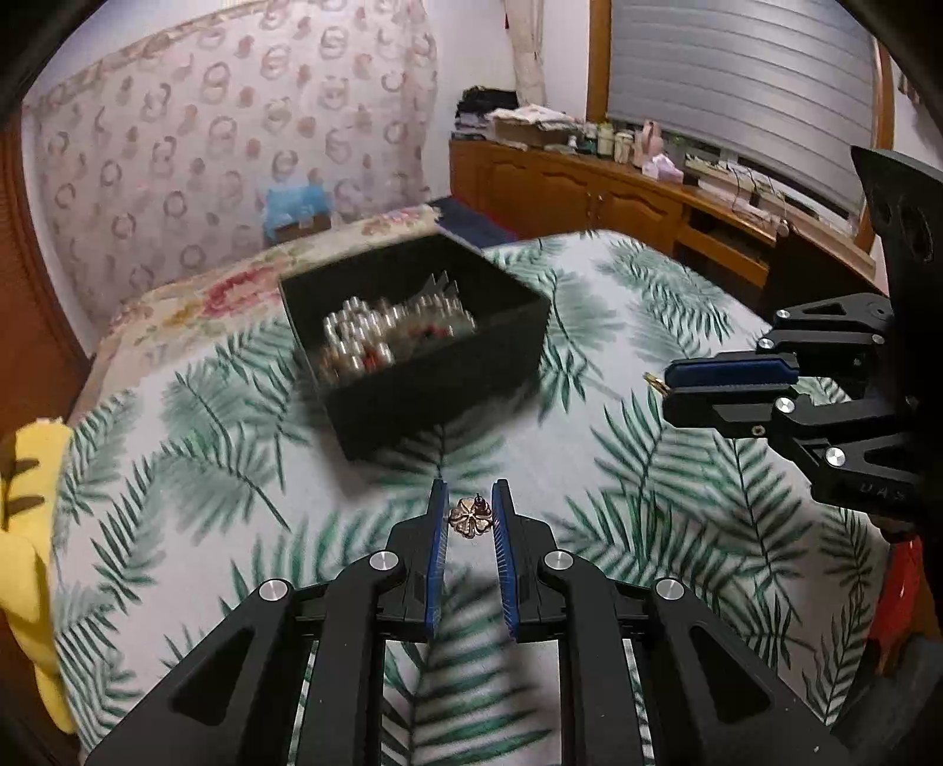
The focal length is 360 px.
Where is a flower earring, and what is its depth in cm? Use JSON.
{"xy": [469, 519], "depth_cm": 12.5}
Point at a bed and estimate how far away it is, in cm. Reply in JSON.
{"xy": [590, 307], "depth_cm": 28.5}
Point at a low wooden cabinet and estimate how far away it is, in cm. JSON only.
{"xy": [590, 195], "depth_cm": 126.9}
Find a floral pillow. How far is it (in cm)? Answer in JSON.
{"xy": [195, 301], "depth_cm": 86.7}
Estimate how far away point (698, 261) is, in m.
1.084
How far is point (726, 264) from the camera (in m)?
0.924
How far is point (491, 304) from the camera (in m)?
0.232
